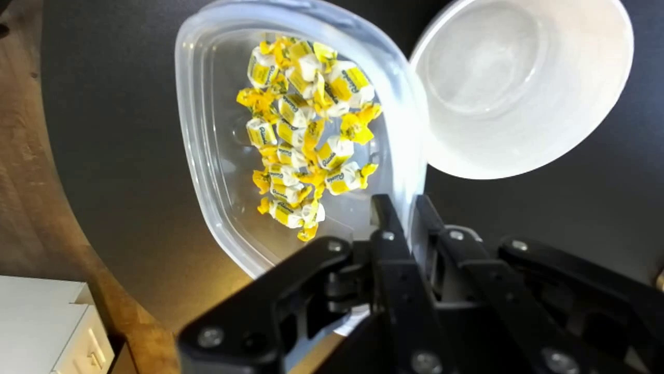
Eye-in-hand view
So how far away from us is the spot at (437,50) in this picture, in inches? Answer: Roughly 13.0 in
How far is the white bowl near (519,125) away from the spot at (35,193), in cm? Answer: Roughly 171.8 cm
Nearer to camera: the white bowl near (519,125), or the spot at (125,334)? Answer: The white bowl near (519,125)
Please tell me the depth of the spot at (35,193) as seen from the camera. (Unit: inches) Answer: Roughly 57.3 in
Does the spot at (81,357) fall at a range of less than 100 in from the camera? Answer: Yes
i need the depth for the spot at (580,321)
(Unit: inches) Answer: Roughly 4.2 in
